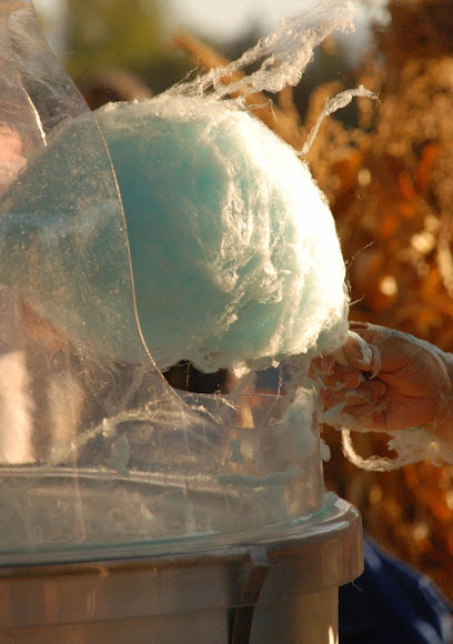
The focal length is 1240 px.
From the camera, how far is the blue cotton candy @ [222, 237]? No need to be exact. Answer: 102 cm
